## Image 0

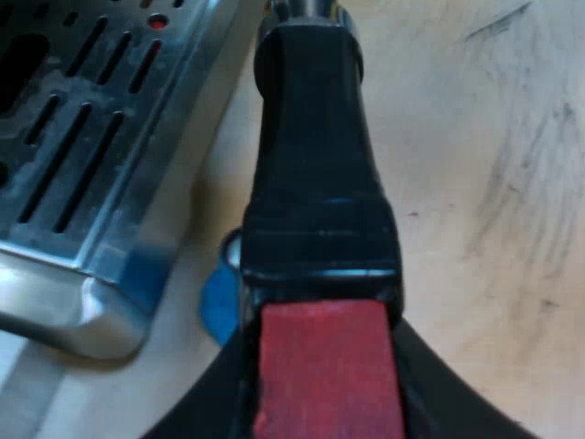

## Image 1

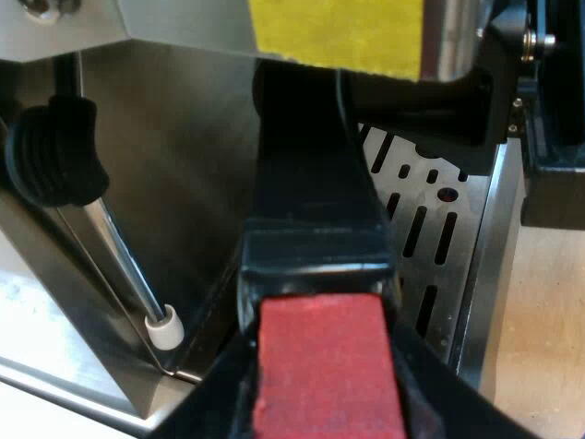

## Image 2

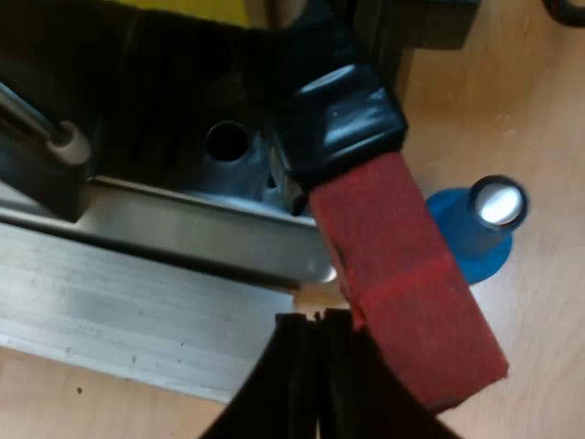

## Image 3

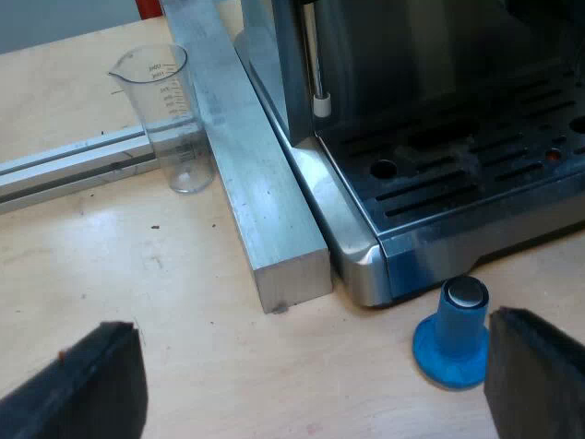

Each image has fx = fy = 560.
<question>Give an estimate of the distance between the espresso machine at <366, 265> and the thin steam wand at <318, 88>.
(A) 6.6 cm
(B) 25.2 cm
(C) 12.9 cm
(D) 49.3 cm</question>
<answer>(C)</answer>
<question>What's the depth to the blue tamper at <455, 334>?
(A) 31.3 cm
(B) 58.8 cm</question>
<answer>(A)</answer>
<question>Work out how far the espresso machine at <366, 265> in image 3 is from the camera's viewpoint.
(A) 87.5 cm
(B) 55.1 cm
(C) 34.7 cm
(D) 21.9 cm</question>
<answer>(C)</answer>
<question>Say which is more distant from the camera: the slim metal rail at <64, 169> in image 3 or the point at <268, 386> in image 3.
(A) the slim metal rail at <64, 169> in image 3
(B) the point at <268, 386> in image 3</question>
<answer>(A)</answer>
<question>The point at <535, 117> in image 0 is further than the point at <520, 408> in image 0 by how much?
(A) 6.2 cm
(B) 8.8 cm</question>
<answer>(B)</answer>
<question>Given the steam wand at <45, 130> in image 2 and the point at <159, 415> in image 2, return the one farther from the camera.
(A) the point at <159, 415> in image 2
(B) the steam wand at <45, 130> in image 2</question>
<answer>(A)</answer>
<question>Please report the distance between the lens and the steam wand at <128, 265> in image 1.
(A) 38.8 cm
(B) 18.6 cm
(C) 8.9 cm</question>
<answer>(B)</answer>
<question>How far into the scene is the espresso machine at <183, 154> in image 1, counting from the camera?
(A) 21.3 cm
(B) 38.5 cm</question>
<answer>(A)</answer>
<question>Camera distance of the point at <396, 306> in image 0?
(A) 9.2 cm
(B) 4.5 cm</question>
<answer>(A)</answer>
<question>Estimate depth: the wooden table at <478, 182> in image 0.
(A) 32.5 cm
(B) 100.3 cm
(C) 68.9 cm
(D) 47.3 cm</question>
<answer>(A)</answer>
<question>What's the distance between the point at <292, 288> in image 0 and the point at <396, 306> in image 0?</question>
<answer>1.8 cm.</answer>
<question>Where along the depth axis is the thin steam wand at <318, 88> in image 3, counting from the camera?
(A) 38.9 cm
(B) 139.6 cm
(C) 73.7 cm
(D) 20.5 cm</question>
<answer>(A)</answer>
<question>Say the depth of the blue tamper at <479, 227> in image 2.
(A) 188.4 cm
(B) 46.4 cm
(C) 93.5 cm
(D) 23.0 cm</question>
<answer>(D)</answer>
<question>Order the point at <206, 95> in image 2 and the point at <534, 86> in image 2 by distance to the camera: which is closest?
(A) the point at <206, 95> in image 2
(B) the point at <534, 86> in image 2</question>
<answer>(A)</answer>
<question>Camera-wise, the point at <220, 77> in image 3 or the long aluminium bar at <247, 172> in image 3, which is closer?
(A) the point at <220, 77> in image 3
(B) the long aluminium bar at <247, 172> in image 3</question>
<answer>(B)</answer>
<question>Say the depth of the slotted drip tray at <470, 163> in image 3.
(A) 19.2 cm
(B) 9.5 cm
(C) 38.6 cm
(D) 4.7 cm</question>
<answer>(C)</answer>
